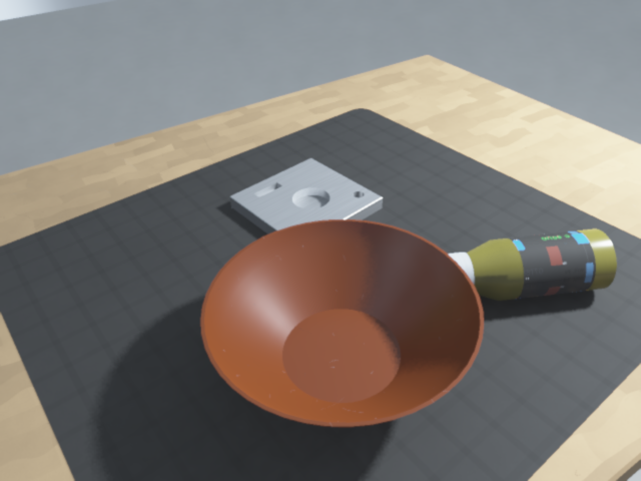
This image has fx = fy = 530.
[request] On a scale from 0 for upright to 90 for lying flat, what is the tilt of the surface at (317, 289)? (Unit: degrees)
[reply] 47
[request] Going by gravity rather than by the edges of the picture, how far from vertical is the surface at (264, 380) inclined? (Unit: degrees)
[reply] 46
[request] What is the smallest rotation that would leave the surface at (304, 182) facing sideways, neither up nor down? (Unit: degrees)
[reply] 89
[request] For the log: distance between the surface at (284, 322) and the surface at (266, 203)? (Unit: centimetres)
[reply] 14.0
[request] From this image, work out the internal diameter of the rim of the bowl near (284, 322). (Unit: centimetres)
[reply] 16.0
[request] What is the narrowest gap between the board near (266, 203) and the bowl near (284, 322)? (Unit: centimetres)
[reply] 4.3
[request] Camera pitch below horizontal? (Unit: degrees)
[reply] 39
